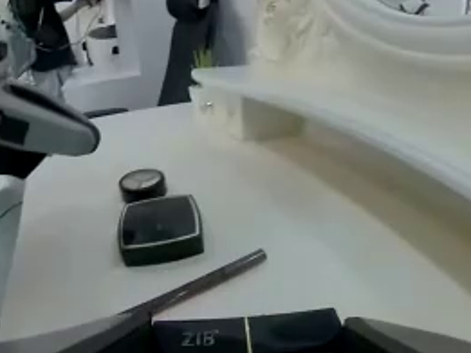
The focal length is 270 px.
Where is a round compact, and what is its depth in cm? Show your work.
Location: (143, 182)
Edges: (119, 189), (164, 180)
Size in the image = sqrt((164 - 119)^2 + (189 - 180)^2) = 46 px
True size: about 4.6 cm
Depth = focal length * true size / size in the image = 270 * 4.6 / 46 = 27.0 cm
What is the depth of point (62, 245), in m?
0.215
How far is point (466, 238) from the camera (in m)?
0.213
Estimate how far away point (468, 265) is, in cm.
18.7
